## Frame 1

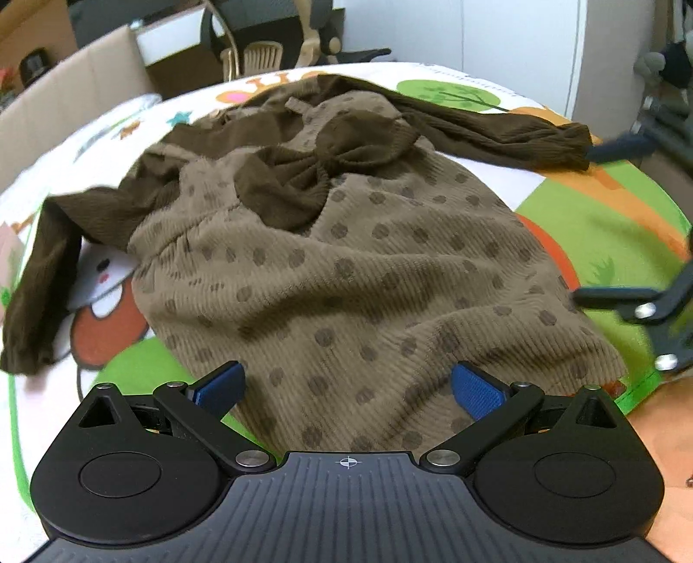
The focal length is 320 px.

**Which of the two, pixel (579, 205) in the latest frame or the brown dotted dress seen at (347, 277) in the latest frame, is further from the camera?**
That's pixel (579, 205) in the latest frame.

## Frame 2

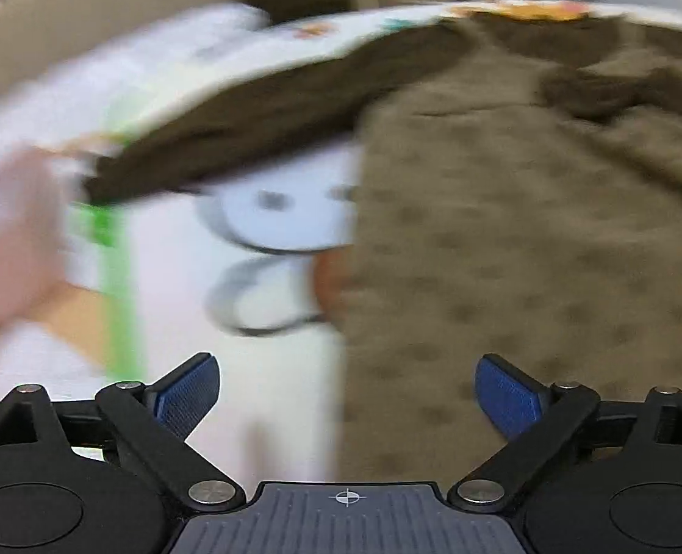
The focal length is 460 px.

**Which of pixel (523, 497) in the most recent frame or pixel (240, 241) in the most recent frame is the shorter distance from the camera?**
That would be pixel (523, 497) in the most recent frame.

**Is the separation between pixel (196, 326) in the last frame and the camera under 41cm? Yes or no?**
yes

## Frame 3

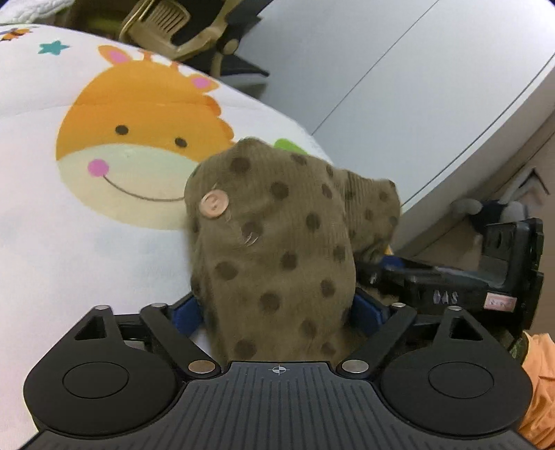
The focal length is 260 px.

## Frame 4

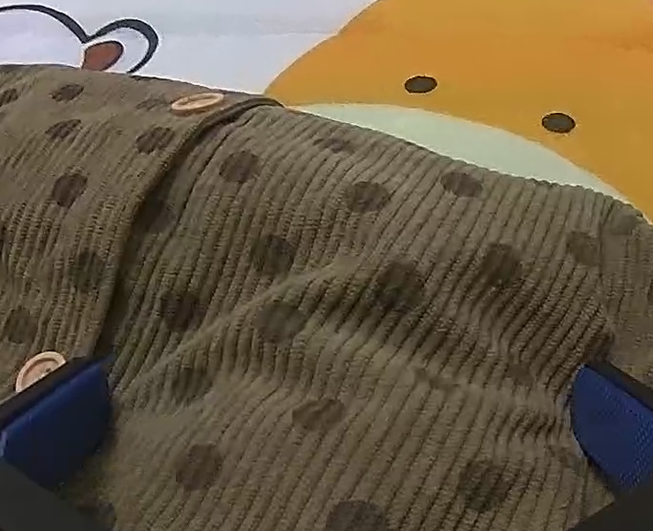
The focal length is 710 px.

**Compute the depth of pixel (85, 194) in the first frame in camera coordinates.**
19.4cm, roughly.

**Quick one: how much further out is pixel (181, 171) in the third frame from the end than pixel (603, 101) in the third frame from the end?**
7.9cm farther.

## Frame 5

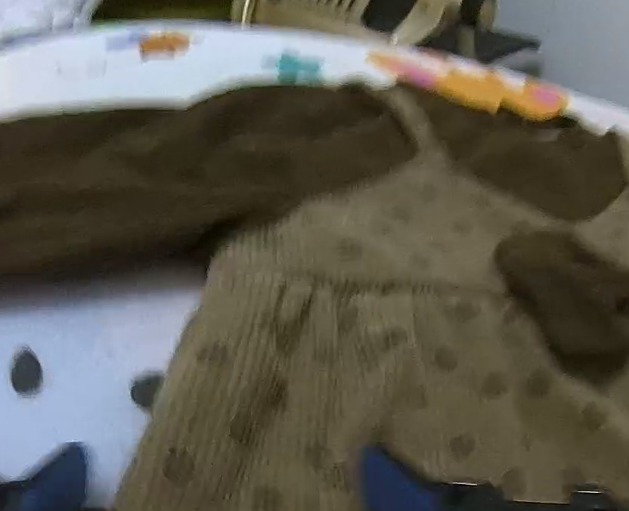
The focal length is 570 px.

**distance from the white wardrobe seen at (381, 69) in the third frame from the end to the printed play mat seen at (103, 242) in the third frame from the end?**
roughly 76.9cm

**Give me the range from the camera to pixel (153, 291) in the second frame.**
Approximately 22.7cm.

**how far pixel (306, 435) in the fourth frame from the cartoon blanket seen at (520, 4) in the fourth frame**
Somewhere around 27.6cm.

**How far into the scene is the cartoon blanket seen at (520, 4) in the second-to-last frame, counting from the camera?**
32.2cm from the camera.

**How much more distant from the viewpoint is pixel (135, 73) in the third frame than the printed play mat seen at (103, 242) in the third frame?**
Pixel (135, 73) in the third frame sits 10.0cm further back.

